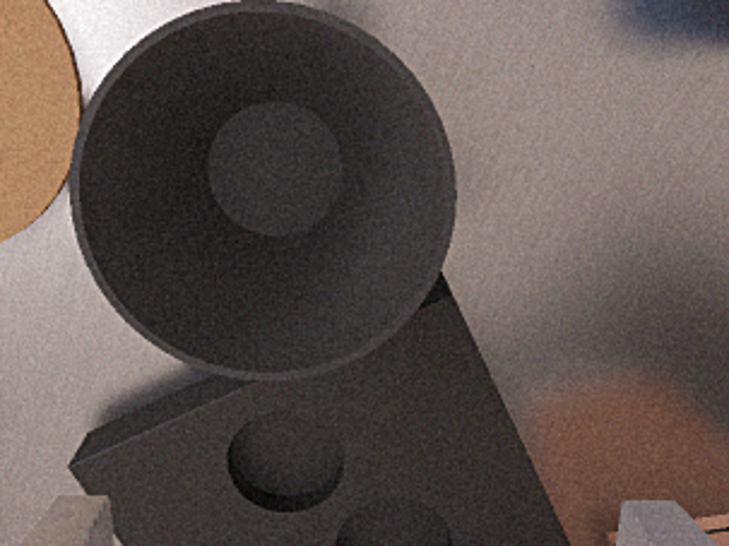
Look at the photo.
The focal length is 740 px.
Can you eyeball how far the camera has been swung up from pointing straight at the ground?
18°
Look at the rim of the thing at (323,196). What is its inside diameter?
84 mm
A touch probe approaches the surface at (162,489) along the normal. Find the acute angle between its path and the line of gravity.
0°
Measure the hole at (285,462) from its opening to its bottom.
9 mm
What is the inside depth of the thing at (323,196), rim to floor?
45 mm
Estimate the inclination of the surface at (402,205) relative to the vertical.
27°
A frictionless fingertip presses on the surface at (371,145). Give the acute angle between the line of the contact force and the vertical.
59°
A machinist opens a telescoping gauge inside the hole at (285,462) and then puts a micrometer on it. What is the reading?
35 mm
